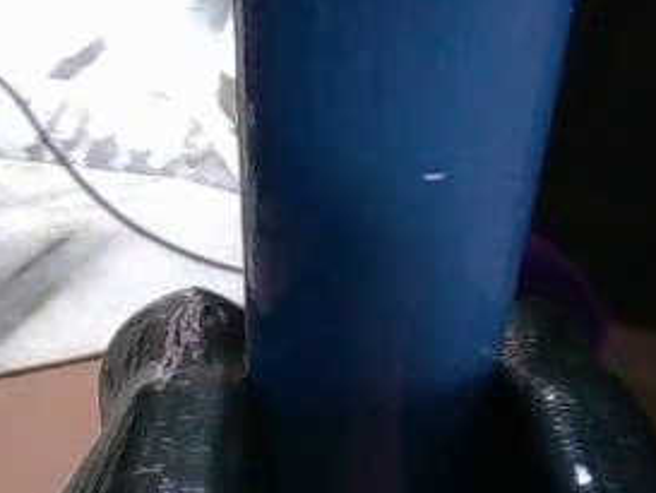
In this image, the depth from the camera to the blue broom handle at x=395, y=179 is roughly 0.067 metres.
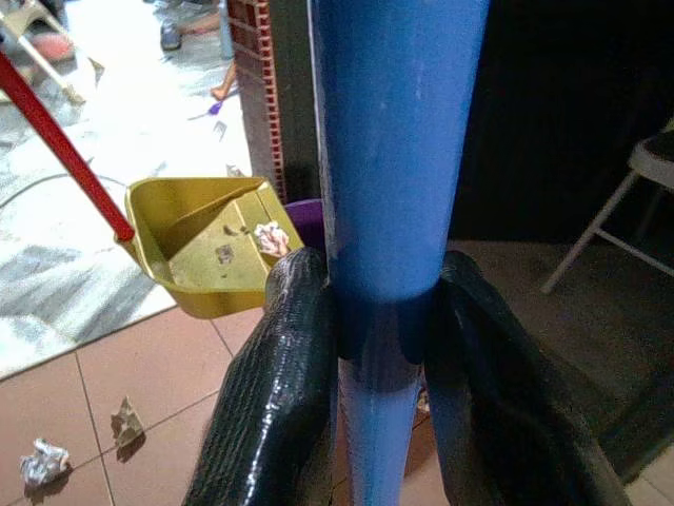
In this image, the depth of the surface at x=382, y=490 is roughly 0.129 metres.
